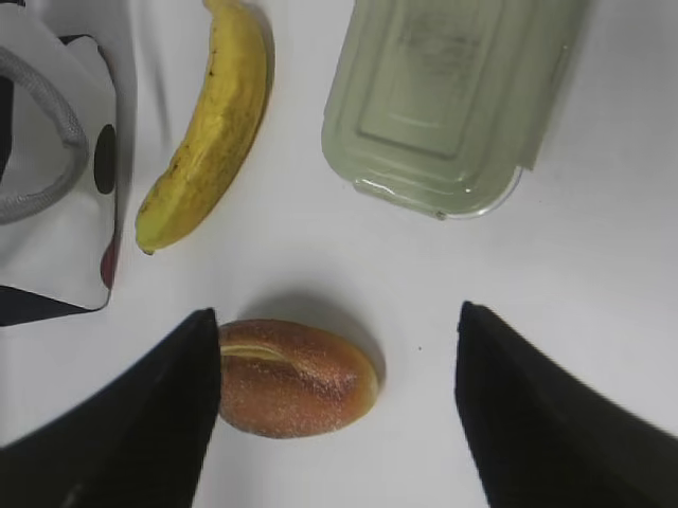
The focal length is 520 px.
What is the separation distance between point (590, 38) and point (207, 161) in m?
0.232

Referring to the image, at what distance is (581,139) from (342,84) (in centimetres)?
12.3

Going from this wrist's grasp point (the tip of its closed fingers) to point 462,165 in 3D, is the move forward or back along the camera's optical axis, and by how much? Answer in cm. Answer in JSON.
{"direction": "forward", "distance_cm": 11.1}

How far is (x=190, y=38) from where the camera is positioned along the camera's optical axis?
39.4cm

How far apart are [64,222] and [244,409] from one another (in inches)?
7.98

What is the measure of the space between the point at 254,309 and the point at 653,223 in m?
0.246

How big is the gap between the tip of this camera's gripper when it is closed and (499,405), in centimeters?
4.0

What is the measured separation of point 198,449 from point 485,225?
0.705 ft

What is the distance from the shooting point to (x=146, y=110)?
16.42 inches

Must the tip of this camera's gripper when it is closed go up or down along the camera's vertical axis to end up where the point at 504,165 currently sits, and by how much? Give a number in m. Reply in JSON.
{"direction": "up", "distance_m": 0.056}

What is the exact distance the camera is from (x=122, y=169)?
432 mm

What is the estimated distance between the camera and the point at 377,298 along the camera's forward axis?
0.317m

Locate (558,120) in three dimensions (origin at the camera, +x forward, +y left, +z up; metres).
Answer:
(0.267, -0.111, 0.059)

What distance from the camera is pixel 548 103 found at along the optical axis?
23.1 cm

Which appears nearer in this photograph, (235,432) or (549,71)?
(549,71)

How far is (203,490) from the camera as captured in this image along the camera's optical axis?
1.280ft

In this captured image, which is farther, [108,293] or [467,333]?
[108,293]

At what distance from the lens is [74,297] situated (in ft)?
1.336

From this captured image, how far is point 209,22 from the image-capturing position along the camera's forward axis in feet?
1.259

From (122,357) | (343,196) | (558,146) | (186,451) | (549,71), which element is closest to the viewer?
(186,451)

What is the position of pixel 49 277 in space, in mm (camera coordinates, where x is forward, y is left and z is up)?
(385, 215, -32)

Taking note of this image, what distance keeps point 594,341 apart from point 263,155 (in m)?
0.233

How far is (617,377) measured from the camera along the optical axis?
253 mm

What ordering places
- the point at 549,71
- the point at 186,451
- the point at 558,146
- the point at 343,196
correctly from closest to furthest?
the point at 186,451 < the point at 549,71 < the point at 558,146 < the point at 343,196

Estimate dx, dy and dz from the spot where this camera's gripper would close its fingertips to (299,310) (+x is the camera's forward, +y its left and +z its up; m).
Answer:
(0.225, 0.027, -0.025)

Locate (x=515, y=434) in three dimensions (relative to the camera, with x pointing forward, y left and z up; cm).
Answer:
(8.7, -2.9, -3.3)

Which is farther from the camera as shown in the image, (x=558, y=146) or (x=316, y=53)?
(x=316, y=53)
